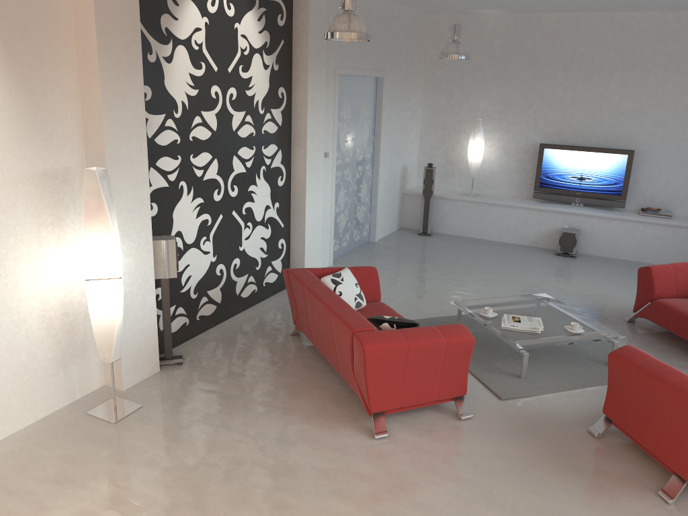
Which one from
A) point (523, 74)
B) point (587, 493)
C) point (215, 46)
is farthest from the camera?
point (523, 74)

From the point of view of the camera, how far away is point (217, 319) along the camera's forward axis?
5949mm

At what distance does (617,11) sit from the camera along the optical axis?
8.55 m

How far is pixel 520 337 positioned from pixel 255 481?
2.68 metres

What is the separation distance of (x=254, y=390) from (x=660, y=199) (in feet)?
23.6

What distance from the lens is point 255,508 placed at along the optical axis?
3.44m

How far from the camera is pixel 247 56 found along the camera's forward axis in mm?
5717

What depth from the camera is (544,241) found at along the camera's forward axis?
9.31m

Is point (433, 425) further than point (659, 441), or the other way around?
point (433, 425)

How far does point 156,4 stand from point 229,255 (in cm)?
239

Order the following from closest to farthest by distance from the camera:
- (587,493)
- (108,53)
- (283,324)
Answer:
(587,493) → (108,53) → (283,324)

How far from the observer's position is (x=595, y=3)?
7.86 metres

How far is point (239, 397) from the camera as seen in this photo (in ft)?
15.2

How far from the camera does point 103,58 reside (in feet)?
13.1

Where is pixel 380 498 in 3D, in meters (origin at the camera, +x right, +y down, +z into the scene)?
(0.22, 1.44, 3.56)

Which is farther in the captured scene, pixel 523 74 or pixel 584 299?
pixel 523 74

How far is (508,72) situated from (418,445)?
722 centimetres

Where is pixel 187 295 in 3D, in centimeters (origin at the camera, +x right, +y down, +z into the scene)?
(-144, 35, 548)

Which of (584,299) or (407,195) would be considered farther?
(407,195)

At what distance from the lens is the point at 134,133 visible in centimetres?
434

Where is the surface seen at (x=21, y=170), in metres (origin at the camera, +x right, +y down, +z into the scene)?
(-2.06, -0.56, 3.81)

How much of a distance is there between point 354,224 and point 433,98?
297cm

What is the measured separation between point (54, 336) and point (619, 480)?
3.94 m
